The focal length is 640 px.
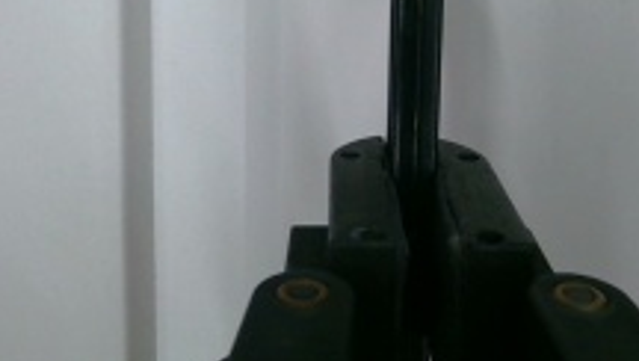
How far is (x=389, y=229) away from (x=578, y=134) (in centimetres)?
10.9

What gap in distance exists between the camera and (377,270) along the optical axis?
0.078m

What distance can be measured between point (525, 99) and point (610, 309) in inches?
4.25

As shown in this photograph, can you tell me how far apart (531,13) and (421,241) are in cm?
9.6

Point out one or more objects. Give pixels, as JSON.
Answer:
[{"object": "lid", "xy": [628, 84]}]

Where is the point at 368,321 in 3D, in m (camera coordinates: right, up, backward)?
(0.006, -0.017, -0.079)

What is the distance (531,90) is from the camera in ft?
0.550

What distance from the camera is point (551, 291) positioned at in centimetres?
7.2

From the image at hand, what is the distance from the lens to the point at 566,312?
69 millimetres

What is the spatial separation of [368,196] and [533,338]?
30mm

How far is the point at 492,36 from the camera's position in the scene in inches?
6.50

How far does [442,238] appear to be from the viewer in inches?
3.32

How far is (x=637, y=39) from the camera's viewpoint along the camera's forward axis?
6.43 inches

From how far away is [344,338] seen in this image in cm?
6.6

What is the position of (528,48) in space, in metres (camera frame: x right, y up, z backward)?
(0.055, 0.035, -0.165)

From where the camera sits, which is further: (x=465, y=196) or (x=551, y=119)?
(x=551, y=119)
